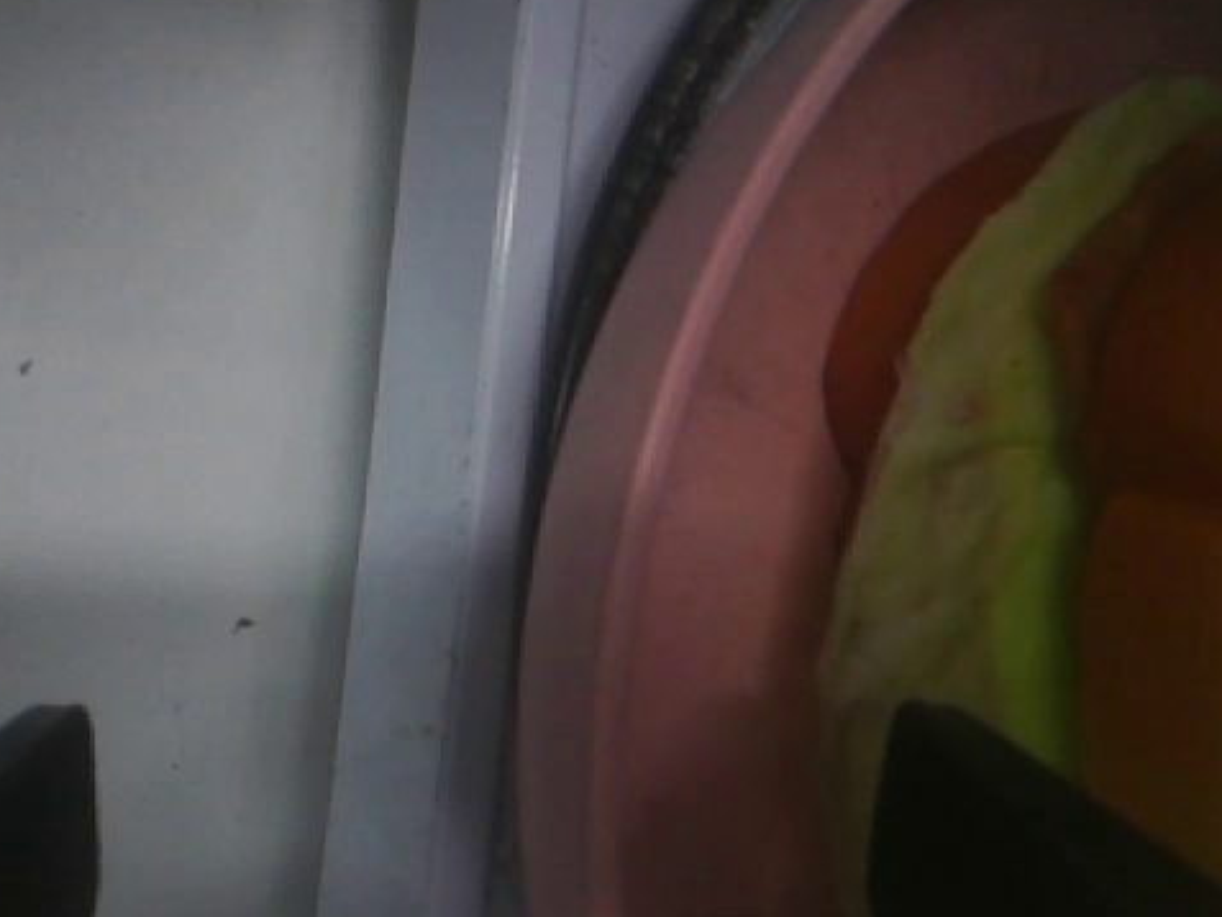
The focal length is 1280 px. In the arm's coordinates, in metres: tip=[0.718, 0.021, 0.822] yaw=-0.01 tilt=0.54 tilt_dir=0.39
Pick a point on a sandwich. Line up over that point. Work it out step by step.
Sandwich: at (979, 490)
Going straight down, the gripper lands at: (494, 797)
Offset right in the image ≈ 0.066 m
Offset up in the image ≈ 0.024 m
Image right, in the arm's axes = (cos(yaw), sin(yaw)) = (cos(-0.01), sin(-0.01)) = (1.000, -0.010)
Image up, in the arm's axes = (-sin(yaw), cos(yaw)) = (0.010, 1.000)
Move = offset right × image right + offset up × image up = 0.066 × (1.000, -0.010) + 0.024 × (0.010, 1.000) = (0.066, 0.023) m
New position = tip + move = (0.718, 0.021) + (0.066, 0.023) = (0.784, 0.044) m
Distance to move = √(0.066² + 0.023²) = 0.070 m
Lined up already (within 0.02 m)? 0.070 ≥ 0.02, so no
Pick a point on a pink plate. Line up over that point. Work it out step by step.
Pink plate: at (698, 544)
Going straight down, the gripper lands at: (494, 797)
Offset right in the image ≈ 0.038 m
Offset up in the image ≈ 0.017 m
Image right, in the arm's axes = (cos(yaw), sin(yaw)) = (cos(-0.01), sin(-0.01)) = (1.000, -0.010)
Image up, in the arm's axes = (-sin(yaw), cos(yaw)) = (0.010, 1.000)
Move = offset right × image right + offset up × image up = 0.038 × (1.000, -0.010) + 0.017 × (0.010, 1.000) = (0.038, 0.017) m
New position = tip + move = (0.718, 0.021) + (0.038, 0.017) = (0.756, 0.038) m
Distance to move = √(0.038² + 0.017²) = 0.042 m
Lined up already (within 0.02 m)? 0.042 ≥ 0.02, so no
